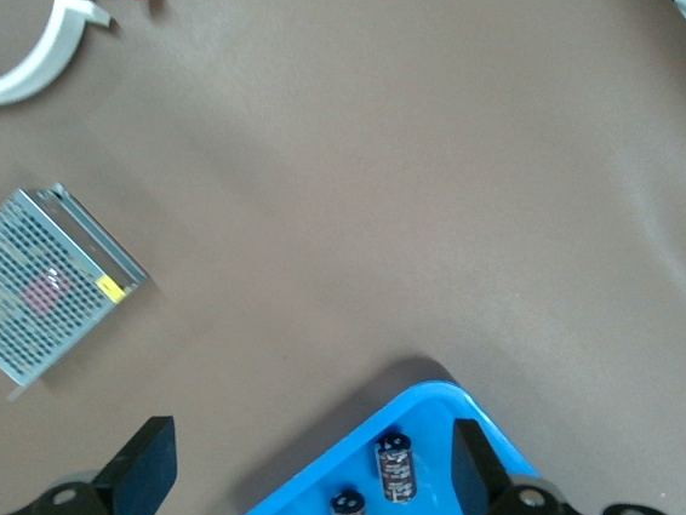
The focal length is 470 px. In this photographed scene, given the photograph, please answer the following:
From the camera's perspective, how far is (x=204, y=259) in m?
0.37

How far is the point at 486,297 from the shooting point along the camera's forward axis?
0.38 meters

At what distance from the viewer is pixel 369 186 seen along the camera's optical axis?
362 mm

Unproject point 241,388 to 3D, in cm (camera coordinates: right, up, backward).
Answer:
(-8.4, -10.8, -38.6)

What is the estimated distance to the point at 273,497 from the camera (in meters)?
0.37

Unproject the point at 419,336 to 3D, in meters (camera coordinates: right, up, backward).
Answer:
(0.063, -0.064, -0.383)

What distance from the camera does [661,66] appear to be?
354 mm

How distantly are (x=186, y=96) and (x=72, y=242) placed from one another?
13.3 centimetres

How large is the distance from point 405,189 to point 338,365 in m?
0.15

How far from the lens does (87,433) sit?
0.39 meters

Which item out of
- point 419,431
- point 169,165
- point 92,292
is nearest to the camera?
point 92,292

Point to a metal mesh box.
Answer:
[38, 284]

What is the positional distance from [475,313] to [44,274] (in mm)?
325

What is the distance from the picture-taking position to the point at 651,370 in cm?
39.4

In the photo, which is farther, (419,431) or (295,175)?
(419,431)

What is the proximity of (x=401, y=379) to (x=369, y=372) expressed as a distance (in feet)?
0.09

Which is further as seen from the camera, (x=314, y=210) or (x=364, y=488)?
(x=364, y=488)

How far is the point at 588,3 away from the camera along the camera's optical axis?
345 mm
